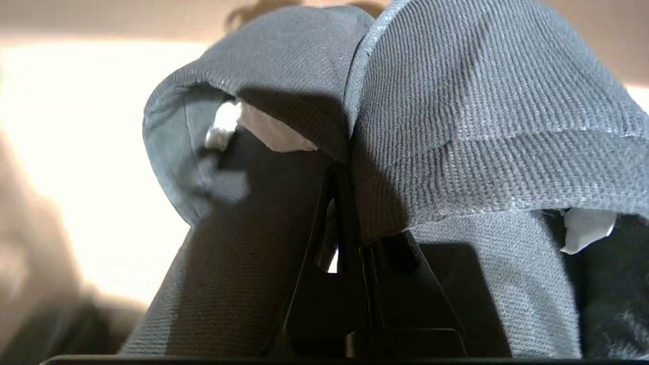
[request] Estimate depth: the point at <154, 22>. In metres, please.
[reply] 0.378 m.
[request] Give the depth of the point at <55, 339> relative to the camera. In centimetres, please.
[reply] 40.2 cm.
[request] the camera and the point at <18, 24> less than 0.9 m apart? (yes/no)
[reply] Yes.
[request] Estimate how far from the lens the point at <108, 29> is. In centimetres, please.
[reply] 37.8 cm.
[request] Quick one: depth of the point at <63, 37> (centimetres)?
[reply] 37.7 cm.
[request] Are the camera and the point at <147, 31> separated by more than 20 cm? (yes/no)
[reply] Yes.
